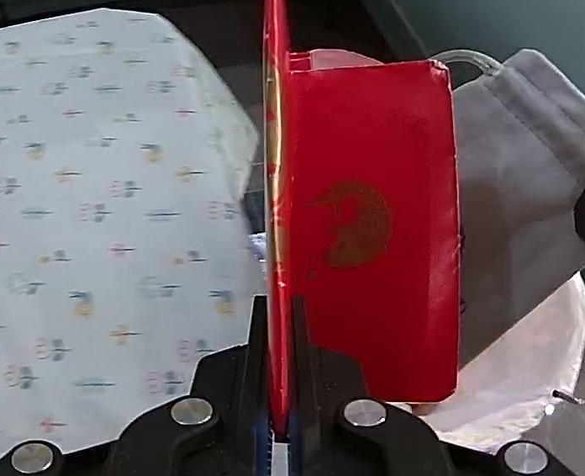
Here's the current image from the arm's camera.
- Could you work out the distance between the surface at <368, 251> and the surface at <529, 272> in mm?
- 59 mm
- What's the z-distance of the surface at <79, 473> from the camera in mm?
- 73 mm
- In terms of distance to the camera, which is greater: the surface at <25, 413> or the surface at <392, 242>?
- the surface at <25, 413>
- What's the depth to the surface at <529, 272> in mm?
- 151 mm
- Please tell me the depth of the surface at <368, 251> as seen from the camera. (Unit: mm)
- 131 mm
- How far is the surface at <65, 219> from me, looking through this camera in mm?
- 368 mm
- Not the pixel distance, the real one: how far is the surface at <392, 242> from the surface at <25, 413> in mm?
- 288 mm
